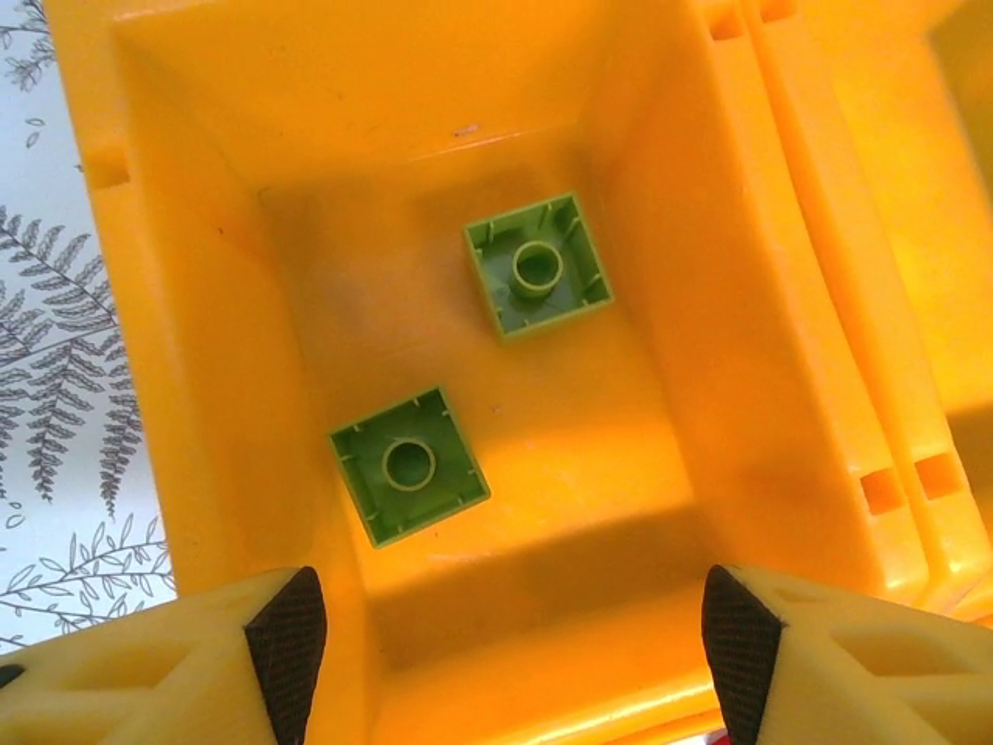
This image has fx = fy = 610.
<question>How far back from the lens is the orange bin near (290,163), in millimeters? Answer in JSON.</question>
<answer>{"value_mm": 164}</answer>
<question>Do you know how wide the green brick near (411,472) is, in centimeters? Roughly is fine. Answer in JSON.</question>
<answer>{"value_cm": 3}</answer>
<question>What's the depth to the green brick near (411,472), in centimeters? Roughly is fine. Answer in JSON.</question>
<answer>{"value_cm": 15}</answer>
